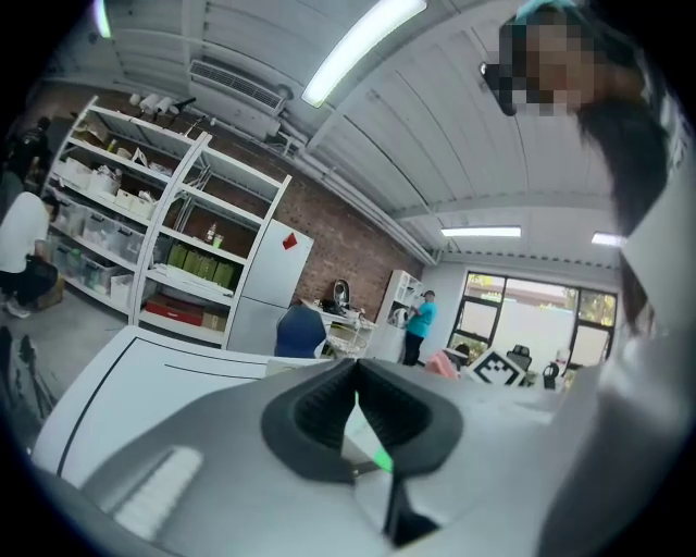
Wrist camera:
the spot at <440, 279> vs the spot at <380, 348> farther - The spot at <440, 279>.
the spot at <483, 283> vs the spot at <424, 268> farther - The spot at <424, 268>.
the spot at <334, 156> vs the spot at <247, 221> farther - The spot at <334, 156>.
the spot at <374, 287> depth from viewpoint - 3.33 m.
Euclidean distance the spot at <483, 283> to the spot at <380, 348> - 2.85 m.
